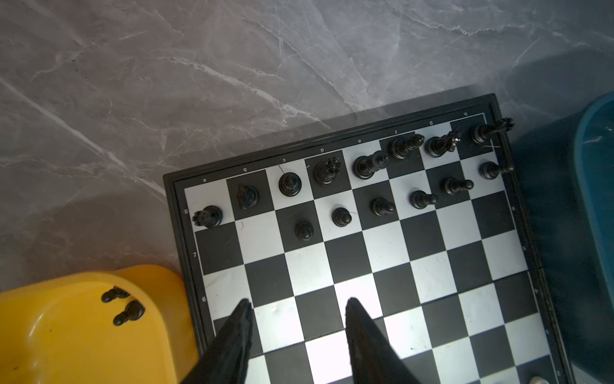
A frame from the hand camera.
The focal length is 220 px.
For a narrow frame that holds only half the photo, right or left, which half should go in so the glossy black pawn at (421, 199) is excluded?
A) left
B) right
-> A) left
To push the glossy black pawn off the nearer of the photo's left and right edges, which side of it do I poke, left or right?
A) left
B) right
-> A) left
